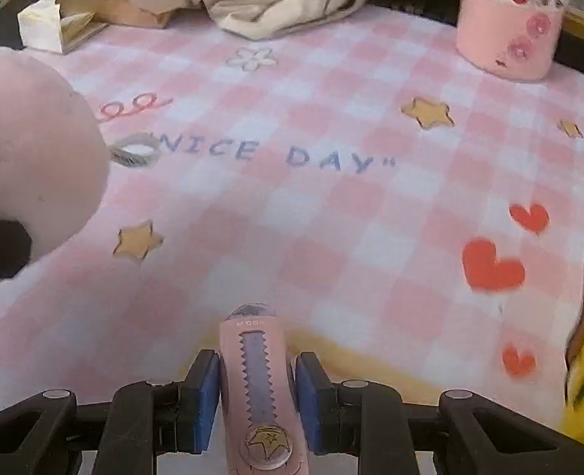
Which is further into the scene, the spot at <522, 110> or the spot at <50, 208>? The spot at <522, 110>
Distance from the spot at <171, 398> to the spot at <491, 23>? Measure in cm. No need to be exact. 34 cm
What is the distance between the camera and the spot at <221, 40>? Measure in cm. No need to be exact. 37 cm
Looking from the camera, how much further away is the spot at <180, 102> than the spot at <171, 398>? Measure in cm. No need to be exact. 22 cm
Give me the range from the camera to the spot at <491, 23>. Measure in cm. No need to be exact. 31 cm
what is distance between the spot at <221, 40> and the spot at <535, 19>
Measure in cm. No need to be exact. 25 cm
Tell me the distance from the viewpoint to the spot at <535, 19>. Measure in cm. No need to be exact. 29 cm
